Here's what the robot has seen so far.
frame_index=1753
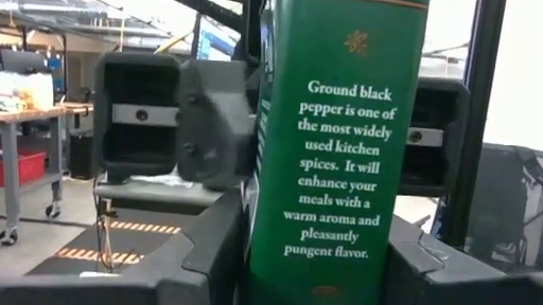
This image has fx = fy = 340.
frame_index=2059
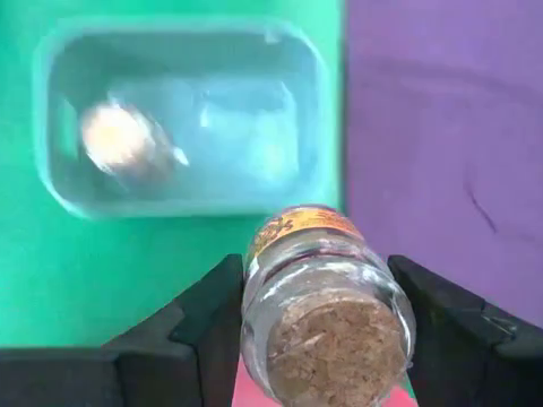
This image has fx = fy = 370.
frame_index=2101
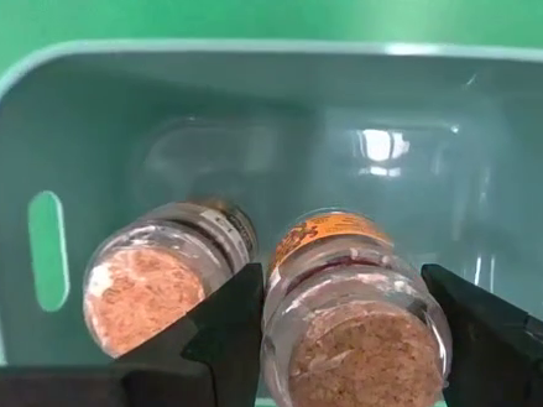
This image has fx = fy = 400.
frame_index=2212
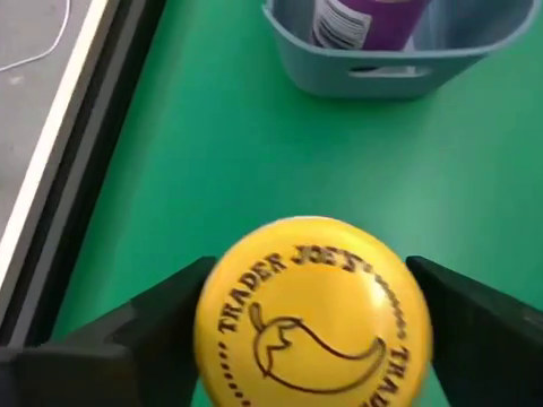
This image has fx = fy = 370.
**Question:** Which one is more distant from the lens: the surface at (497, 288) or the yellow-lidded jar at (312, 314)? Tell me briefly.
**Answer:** The surface at (497, 288) is farther.

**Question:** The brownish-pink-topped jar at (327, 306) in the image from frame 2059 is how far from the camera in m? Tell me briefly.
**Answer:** 0.073 meters from the camera.

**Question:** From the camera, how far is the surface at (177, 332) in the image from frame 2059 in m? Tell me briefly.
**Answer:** The depth is 0.062 meters.

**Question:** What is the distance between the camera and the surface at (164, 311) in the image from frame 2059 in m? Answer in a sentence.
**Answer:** The surface at (164, 311) in the image from frame 2059 sits about 0.071 meters away.

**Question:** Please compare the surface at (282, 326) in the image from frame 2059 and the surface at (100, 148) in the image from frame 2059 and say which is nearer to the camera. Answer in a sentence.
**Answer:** The surface at (282, 326) in the image from frame 2059 is nearer.

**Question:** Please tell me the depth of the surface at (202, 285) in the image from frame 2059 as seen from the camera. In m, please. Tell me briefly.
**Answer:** That's 0.085 meters.

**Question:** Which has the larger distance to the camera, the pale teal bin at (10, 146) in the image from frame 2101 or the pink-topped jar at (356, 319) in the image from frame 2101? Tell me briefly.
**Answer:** It would be the pale teal bin.

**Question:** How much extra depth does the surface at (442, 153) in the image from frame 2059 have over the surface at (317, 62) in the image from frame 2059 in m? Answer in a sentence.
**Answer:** The surface at (442, 153) in the image from frame 2059 is farther by 0.054 meters.

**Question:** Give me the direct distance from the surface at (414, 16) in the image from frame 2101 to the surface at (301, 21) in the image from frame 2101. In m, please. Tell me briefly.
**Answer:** Looks like 0.040 meters.

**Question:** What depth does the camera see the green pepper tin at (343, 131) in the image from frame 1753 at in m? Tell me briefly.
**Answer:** The depth is 0.061 meters.

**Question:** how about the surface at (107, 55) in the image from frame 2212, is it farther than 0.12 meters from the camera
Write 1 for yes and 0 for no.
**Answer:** 1

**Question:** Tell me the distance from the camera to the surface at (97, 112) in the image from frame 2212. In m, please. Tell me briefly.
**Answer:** It's roughly 0.182 meters from the lens.

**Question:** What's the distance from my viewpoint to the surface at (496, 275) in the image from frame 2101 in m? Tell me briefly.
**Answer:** Estimated at 0.140 meters.

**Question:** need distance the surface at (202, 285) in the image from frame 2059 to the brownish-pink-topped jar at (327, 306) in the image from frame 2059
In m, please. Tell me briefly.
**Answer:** 0.030 meters or so.

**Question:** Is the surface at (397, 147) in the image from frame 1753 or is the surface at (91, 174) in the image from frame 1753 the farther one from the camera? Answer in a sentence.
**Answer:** The surface at (91, 174) in the image from frame 1753 is further away.

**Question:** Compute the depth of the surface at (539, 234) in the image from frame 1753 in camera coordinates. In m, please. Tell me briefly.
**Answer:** It's about 1.713 meters away.

